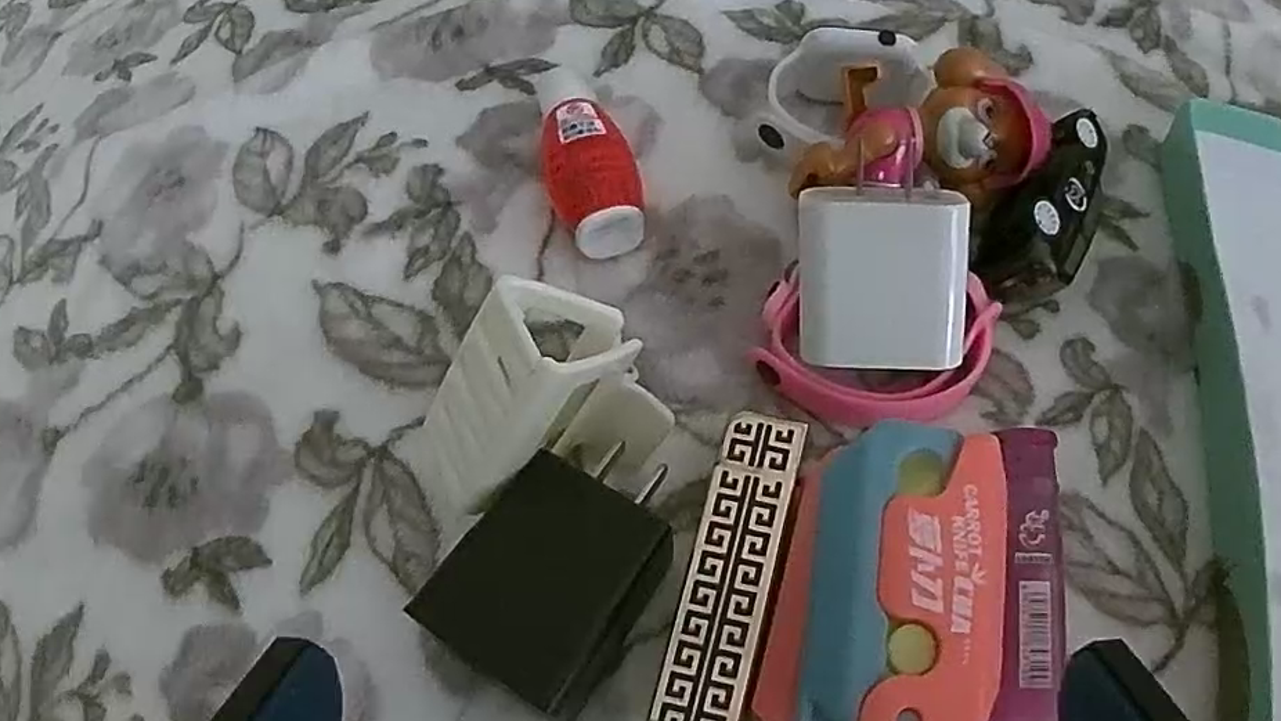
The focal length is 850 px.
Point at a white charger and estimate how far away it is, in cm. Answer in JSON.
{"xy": [887, 284], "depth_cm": 19.8}
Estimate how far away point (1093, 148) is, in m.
0.230
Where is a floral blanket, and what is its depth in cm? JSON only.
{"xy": [78, 312], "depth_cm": 24.8}
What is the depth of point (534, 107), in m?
0.277
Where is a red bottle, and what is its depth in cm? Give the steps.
Location: (592, 162)
Edges: (541, 175), (630, 149)
Apparent span = √((630 - 541)² + (175 - 149)²) = 93 px
True span ≈ 2.7 cm
Distance from the camera = focal length · true span / apparent span = 850 · 2.7 / 93 = 24.7 cm
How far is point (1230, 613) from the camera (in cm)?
18.3
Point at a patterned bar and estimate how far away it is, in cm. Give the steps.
Location: (731, 581)
Edges: (689, 567), (773, 589)
Apparent span = √((773 - 689)² + (589 - 567)²) = 87 px
True span ≈ 2.0 cm
Distance from the camera = focal length · true span / apparent span = 850 · 2.0 / 87 = 19.5 cm
